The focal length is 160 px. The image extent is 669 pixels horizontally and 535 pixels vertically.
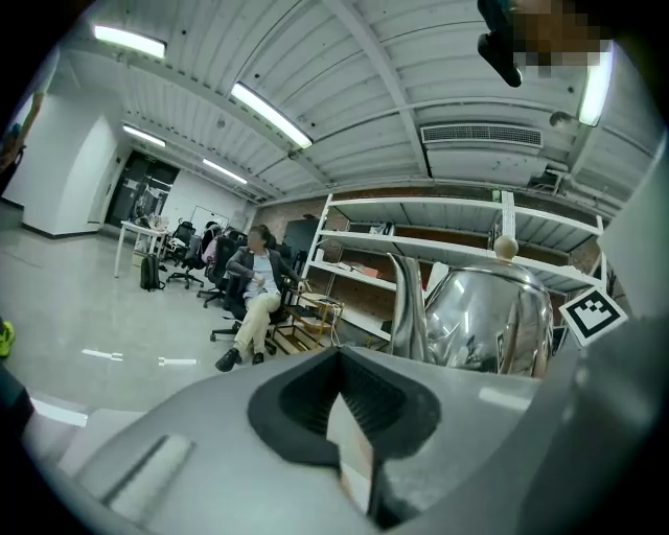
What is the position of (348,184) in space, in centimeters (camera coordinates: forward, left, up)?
(256.3, -21.0, 148.4)

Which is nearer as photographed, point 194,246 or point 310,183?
point 194,246

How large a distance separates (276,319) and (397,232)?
1756 mm

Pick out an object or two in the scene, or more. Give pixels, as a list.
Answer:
- kettle [481,319]

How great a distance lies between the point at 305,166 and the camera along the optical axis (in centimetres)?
258.7

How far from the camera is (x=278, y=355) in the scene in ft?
4.55

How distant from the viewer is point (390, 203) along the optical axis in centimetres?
150.2

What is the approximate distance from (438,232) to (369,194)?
1.28 m

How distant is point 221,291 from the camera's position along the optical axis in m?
2.04

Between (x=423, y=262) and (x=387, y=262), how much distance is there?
45.7 centimetres

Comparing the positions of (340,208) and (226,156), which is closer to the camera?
(340,208)

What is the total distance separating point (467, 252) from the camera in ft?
3.16

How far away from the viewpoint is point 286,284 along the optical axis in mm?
1569

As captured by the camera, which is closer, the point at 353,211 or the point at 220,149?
the point at 353,211

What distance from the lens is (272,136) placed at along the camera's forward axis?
1970mm

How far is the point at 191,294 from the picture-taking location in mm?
1837

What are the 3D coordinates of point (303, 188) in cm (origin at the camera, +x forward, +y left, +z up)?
(378.6, 85.1, 208.9)

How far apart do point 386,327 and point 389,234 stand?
36.11 inches
